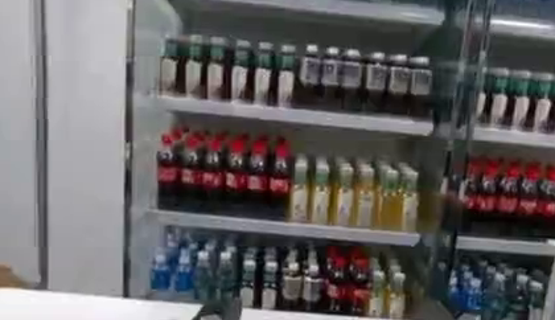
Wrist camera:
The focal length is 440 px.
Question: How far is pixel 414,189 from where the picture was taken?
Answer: roughly 1.40 m

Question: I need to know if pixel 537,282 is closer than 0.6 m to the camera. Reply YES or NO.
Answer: NO

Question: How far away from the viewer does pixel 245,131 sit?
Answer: roughly 1.67 m

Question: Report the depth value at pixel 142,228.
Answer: roughly 1.41 m

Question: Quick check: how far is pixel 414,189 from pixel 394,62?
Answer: roughly 0.42 m

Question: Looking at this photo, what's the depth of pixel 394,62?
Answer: roughly 1.43 m

